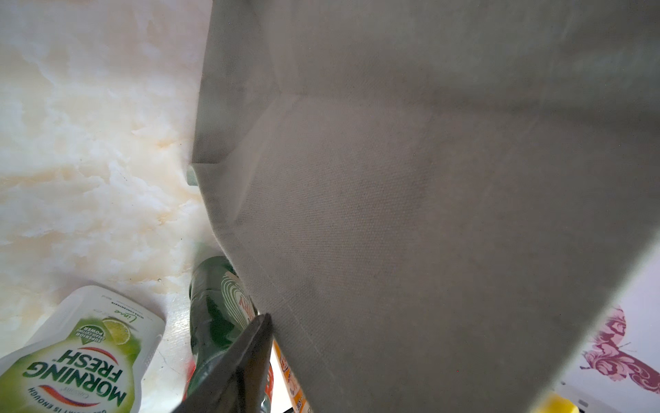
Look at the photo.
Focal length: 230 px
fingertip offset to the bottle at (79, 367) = 16.9 cm left / 7.6 cm down / 2.7 cm forward
